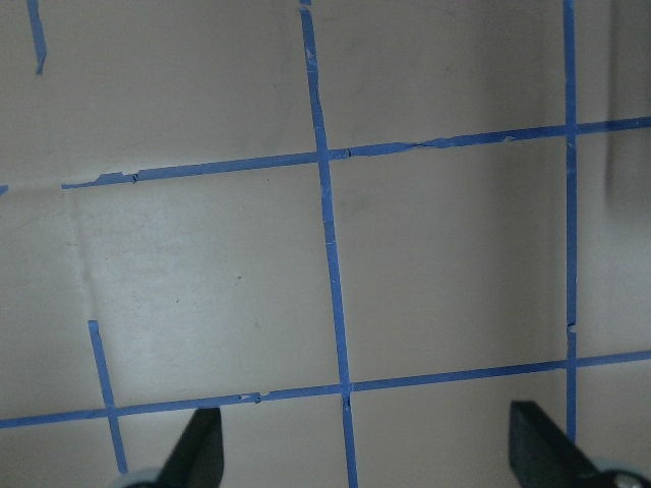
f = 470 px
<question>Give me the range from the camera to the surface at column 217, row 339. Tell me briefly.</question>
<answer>Somewhere near 48.2 cm.</answer>
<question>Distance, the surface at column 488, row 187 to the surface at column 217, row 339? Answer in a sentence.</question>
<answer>It's about 31.0 cm.</answer>
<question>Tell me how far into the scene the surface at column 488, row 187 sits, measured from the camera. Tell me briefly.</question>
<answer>46.0 cm.</answer>
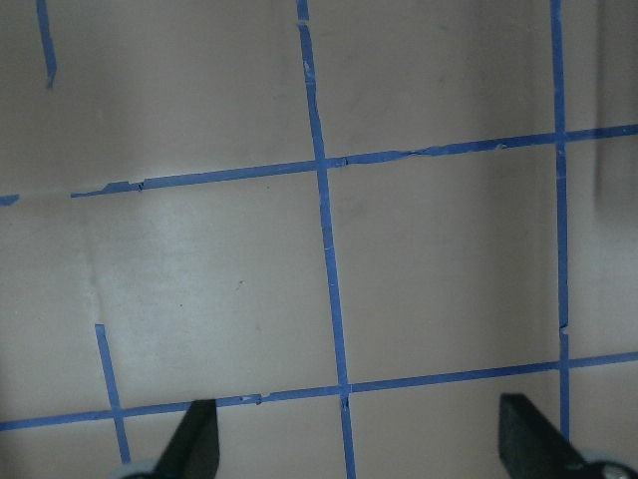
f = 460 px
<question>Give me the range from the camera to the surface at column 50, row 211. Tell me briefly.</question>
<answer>Somewhere near 46.2 cm.</answer>
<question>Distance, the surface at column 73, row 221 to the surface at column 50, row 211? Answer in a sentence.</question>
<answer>It's about 2.4 cm.</answer>
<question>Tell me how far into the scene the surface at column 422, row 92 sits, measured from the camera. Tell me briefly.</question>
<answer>44.8 cm.</answer>
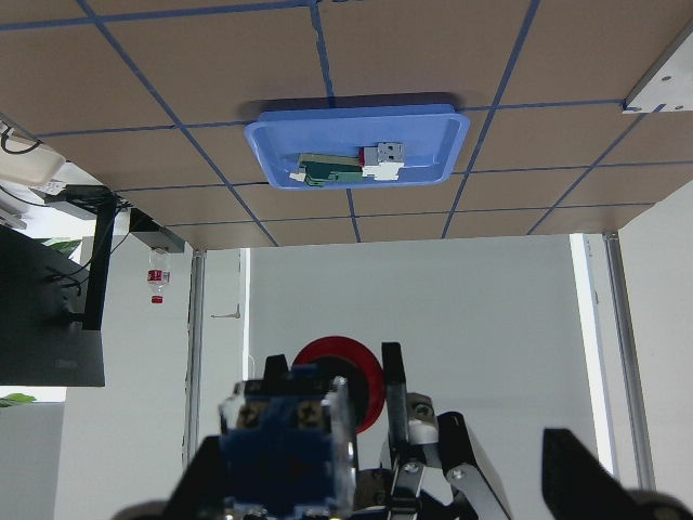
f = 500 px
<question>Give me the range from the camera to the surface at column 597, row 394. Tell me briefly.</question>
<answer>Somewhere near 224.1 cm.</answer>
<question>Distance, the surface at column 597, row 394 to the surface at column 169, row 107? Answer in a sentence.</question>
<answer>It's about 219.9 cm.</answer>
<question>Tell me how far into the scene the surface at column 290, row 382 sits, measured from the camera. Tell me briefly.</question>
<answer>14.0 cm.</answer>
